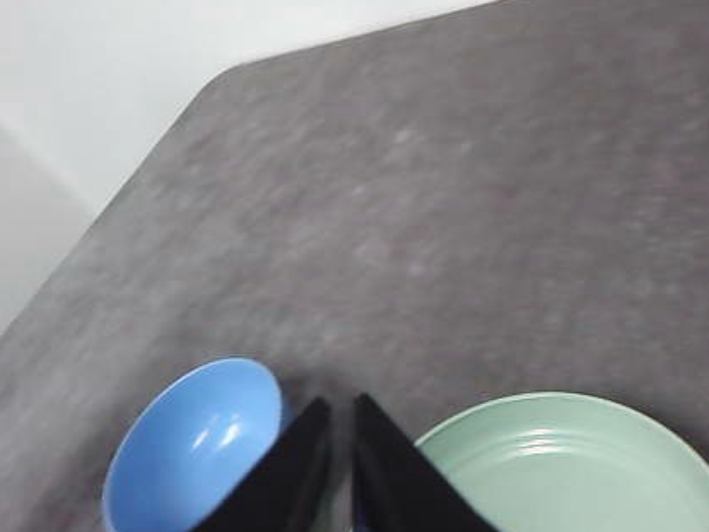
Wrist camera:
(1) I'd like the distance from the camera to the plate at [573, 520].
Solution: 38.8 centimeters
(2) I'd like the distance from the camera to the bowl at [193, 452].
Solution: 54.3 centimeters
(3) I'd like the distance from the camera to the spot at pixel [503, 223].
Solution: 56.0 centimeters
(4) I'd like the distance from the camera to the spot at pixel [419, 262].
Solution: 57.9 centimeters
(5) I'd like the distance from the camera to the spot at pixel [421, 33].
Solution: 82.7 centimeters
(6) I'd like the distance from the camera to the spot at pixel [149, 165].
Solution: 96.8 centimeters
